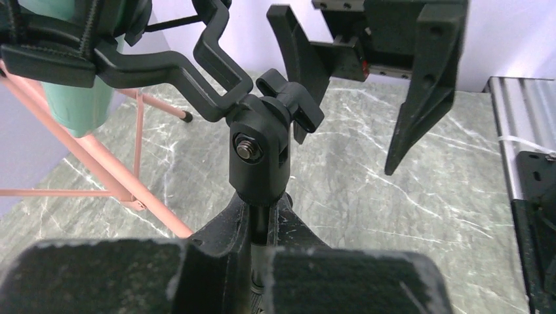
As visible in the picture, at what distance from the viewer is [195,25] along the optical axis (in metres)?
0.64

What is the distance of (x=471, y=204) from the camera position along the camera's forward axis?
0.36m

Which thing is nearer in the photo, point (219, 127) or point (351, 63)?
point (351, 63)

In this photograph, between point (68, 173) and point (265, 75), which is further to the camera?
point (68, 173)

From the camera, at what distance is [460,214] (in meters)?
0.35

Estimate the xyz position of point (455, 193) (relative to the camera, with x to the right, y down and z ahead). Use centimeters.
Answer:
(23.6, 4.6, 37.2)

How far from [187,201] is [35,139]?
0.30 meters

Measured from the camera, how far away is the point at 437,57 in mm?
174

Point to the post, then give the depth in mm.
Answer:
(263, 222), 98 mm

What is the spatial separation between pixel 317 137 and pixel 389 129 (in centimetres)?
11.8

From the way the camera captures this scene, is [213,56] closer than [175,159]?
Yes

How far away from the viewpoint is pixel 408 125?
20.4 cm

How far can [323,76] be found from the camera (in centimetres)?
28.3

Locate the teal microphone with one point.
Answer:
[76,98]

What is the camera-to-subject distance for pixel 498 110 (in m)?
0.46

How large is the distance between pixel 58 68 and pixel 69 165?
52.3cm

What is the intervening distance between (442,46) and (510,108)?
0.41 m

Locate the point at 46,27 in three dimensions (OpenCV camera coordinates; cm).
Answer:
(-6.8, -3.9, 8.2)

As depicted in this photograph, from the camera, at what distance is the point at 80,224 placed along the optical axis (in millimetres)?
415
